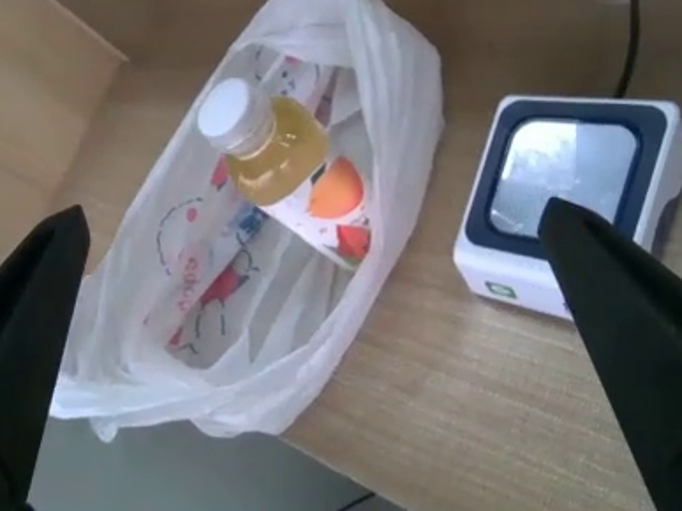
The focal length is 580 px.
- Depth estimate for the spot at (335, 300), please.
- 43.1 centimetres
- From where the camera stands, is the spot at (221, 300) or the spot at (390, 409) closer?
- the spot at (390, 409)
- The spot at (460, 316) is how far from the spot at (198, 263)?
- 21.8 centimetres
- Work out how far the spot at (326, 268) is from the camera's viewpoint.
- 43.0 centimetres
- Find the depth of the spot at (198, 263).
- 46.9 centimetres
